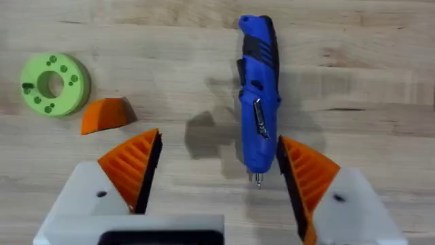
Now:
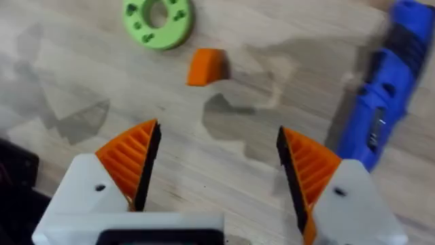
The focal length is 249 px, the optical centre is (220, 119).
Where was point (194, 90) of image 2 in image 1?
[108, 140]
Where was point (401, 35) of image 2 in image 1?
[250, 42]
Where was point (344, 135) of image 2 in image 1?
[243, 133]
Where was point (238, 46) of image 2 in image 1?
[135, 90]
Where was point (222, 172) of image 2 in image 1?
[159, 206]
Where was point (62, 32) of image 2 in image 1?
out of view
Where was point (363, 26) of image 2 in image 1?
[227, 44]
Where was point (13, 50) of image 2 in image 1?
out of view
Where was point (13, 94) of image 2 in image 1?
out of view
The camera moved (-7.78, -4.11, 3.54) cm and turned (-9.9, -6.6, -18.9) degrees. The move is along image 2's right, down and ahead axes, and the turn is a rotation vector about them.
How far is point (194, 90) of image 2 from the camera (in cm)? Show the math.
Match in image 1: (108, 140)
Lens distortion: small
Without the rotation = (108, 140) rotated by (9.9, 6.6, 18.9) degrees = (146, 66)
Parallax in x = 146 − 194 = -48 px
Pixels from centre = 146 − 220 = -74 px
Depth = (focal length × move right − pixels from centre × move ahead) ÷ parallax = (249 × (-7.78) − (-74) × 3.54) ÷ (-48) = (-1937.22 − (-261.96)) ÷ (-48) = -1675.26 ÷ (-48) = 34.9 cm
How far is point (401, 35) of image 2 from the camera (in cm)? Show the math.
Match in image 1: (250, 42)
Lens distortion: small
Without the rotation = (250, 42) rotated by (9.9, 6.6, 18.9) degrees = (316, 10)
Parallax in x = 316 − 401 = -85 px
Pixels from centre = 316 − 220 = 96 px
Depth = (focal length × move right − pixels from centre × move ahead) ÷ parallax = (249 × (-7.78) − 96 × 3.54) ÷ (-85) = (-1937.22 − 339.84) ÷ (-85) = -2277.06 ÷ (-85) = 26.8 cm
